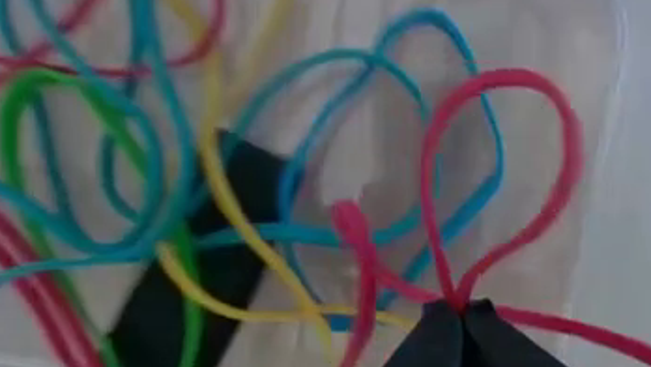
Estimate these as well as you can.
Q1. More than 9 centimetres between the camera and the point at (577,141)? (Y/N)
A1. Y

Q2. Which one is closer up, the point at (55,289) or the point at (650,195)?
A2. point at (650,195)

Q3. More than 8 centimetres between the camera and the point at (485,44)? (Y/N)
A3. Y

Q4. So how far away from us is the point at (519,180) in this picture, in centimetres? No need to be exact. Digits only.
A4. 14

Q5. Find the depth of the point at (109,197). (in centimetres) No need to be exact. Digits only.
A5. 15

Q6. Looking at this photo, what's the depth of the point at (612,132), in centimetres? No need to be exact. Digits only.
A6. 13

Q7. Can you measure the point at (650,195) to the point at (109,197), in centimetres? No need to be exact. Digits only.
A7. 13

